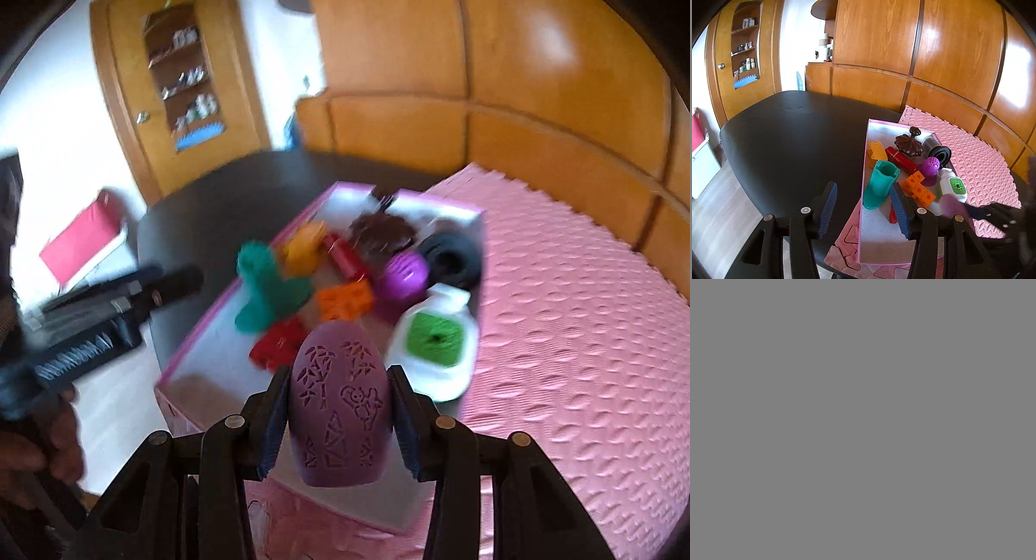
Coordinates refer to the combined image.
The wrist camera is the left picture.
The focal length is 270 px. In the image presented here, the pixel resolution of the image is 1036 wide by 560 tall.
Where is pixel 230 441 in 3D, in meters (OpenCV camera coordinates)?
(-0.032, 0.042, 0.065)

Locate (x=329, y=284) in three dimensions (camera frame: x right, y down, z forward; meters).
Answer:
(-0.009, -0.014, 0.229)

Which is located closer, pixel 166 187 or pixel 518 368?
pixel 518 368

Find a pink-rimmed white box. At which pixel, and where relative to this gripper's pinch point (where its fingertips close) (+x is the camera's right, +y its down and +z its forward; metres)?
(225, 357), offset (-0.091, 0.008, 0.062)

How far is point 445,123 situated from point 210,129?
1.900 meters

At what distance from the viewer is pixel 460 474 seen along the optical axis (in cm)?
5.3

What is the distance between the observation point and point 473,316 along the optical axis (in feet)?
0.537

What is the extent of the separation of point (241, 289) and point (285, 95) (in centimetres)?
163.0

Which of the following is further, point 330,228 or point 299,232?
point 330,228

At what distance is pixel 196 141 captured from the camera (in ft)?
4.631

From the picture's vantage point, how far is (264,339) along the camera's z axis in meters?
0.182

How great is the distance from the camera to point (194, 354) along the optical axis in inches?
7.37

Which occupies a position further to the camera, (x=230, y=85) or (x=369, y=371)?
(x=230, y=85)

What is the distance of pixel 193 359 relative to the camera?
0.187 m

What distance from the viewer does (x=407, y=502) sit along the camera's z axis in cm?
11.4

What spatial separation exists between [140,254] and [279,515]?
554 millimetres

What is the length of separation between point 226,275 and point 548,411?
358mm

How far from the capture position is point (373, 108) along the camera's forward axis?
47.6 cm
